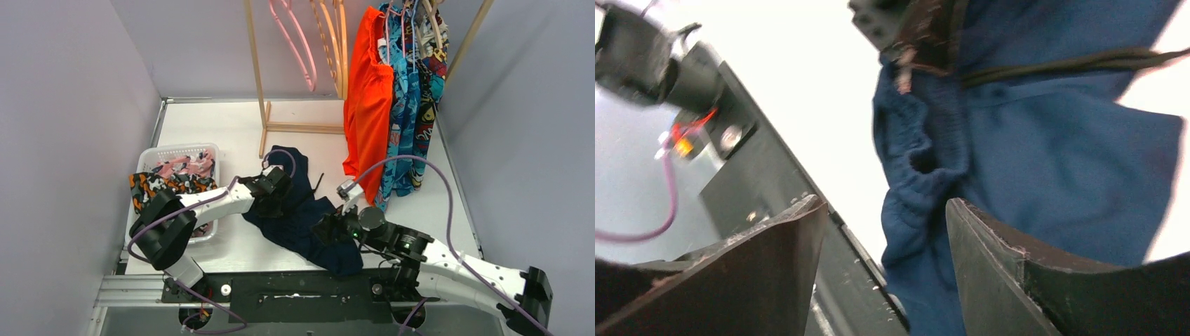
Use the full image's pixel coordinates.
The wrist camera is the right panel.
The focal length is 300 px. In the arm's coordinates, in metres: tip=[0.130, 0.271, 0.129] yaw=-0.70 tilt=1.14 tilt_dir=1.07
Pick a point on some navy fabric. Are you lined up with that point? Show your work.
Navy fabric: at (1016, 140)
Going straight down, the gripper lands at: (945, 218)
Gap right in the picture ~ 0.061 m
Gap up in the picture ~ 0.059 m
Picture right, in the arm's axes = (cos(yaw), sin(yaw)) = (cos(-0.70), sin(-0.70)) = (0.765, -0.644)
Picture up, in the arm's axes = (-sin(yaw), cos(yaw)) = (0.644, 0.765)
Move = gap right * picture right + gap up * picture up = 0.061 * (0.765, -0.644) + 0.059 * (0.644, 0.765) = (0.085, 0.006) m
New position = tip + move = (0.130, 0.271) + (0.085, 0.006) = (0.215, 0.277) m
Length of the move = sqrt(0.085**2 + 0.006**2) = 0.085 m
Lined up (within 0.02 m)? 0.085 >= 0.02, so no
